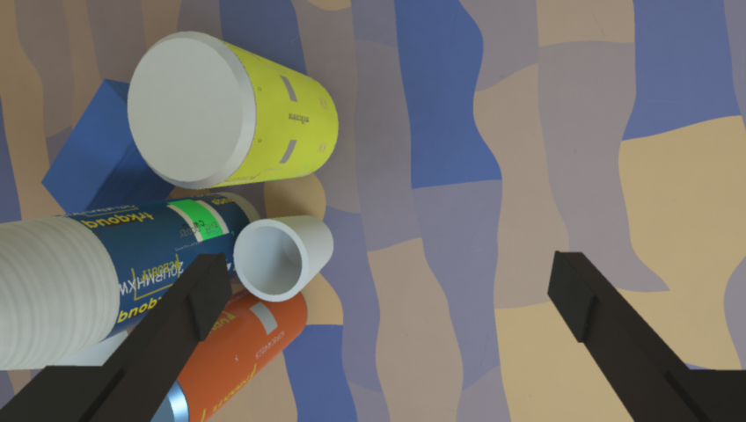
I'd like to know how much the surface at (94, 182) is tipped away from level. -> 0 deg
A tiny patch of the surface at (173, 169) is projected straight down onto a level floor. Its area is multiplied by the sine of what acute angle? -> 90 deg
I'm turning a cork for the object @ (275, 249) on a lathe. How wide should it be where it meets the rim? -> 1.8 inches
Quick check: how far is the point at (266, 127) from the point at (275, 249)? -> 4.9 inches
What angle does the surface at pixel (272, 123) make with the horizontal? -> 90 deg
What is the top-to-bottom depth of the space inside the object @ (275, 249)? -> 1.9 inches
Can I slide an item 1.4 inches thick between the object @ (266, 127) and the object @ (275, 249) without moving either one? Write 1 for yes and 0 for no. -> 0
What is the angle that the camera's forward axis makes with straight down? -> 19 deg
